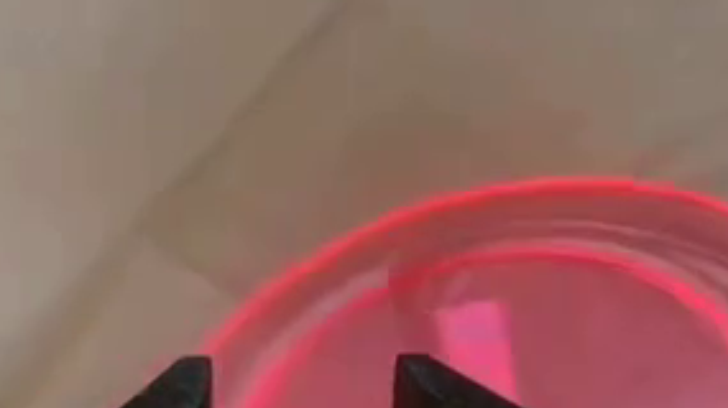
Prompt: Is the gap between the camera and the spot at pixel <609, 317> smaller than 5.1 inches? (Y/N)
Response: N.

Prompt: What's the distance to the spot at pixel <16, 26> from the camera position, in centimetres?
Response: Maybe 13.4 centimetres.

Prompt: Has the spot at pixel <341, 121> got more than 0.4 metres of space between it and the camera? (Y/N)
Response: N.

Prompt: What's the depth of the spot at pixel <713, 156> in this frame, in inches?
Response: Its depth is about 6.5 inches.

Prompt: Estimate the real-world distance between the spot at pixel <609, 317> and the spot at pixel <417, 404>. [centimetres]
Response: Around 8.6 centimetres.

